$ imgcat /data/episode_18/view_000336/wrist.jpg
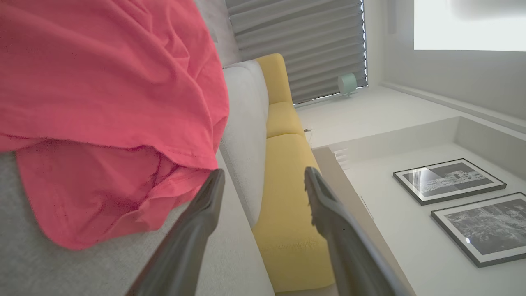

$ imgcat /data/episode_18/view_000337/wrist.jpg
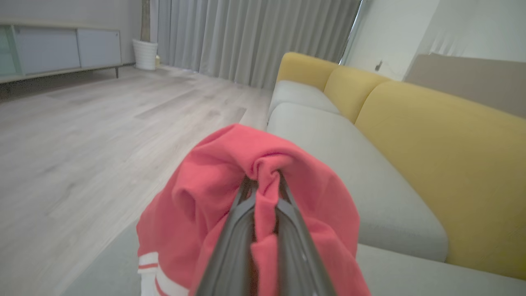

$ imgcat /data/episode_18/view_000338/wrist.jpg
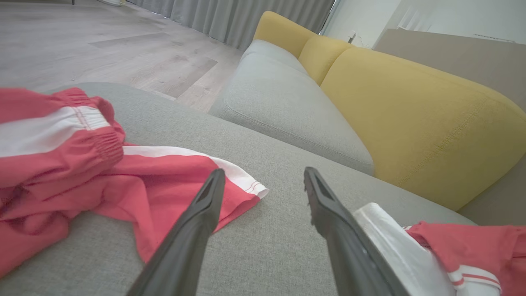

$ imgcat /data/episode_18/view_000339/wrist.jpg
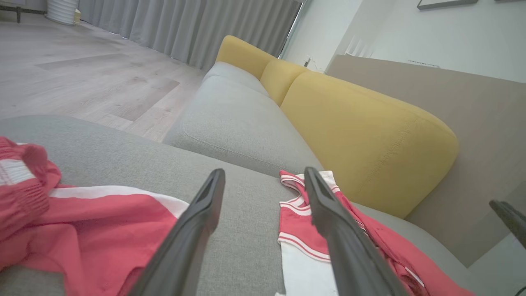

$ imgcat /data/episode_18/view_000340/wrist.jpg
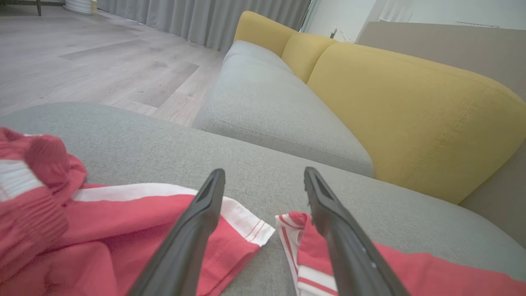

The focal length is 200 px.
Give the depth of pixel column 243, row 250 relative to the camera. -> approximately 0.5 ft
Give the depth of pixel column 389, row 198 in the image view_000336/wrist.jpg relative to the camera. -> approximately 5.1 ft
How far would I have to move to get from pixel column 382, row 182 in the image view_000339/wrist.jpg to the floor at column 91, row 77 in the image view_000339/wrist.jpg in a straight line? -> approximately 6.0 ft
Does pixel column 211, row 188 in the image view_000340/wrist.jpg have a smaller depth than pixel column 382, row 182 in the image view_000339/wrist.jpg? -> yep
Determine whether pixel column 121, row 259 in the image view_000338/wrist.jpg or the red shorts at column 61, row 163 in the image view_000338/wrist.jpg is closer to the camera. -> the red shorts at column 61, row 163 in the image view_000338/wrist.jpg
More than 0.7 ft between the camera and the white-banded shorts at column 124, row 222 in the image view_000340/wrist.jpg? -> nope
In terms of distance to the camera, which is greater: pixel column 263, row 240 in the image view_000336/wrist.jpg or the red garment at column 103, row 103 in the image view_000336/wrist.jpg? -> pixel column 263, row 240 in the image view_000336/wrist.jpg
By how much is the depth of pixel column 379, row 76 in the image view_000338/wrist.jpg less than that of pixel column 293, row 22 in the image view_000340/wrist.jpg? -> 7.3 ft
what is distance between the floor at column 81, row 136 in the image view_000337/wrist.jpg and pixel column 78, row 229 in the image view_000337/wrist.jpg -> approximately 2.4 ft
